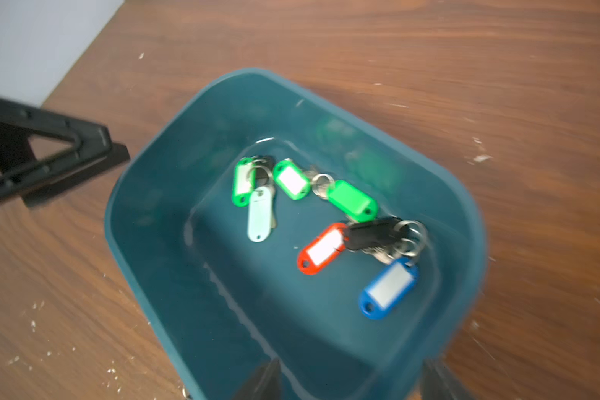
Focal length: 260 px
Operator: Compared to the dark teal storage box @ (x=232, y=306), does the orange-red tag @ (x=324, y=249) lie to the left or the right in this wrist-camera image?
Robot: Right
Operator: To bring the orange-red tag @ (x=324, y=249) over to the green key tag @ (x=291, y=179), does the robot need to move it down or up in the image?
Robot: Up
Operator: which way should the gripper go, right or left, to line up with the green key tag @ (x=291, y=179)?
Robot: Left
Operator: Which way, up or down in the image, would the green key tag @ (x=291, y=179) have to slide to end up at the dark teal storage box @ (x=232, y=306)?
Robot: Down
